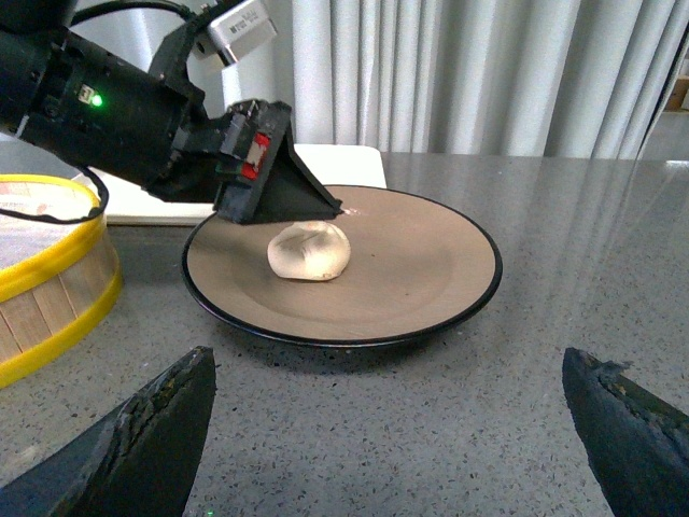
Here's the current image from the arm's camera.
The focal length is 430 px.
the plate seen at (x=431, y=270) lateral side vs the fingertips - Right.
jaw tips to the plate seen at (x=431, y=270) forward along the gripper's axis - 0.198 m.
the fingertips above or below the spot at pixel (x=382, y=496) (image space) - Above.
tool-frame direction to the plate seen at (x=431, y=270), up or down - Down.
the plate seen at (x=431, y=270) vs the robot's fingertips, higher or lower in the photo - Higher.
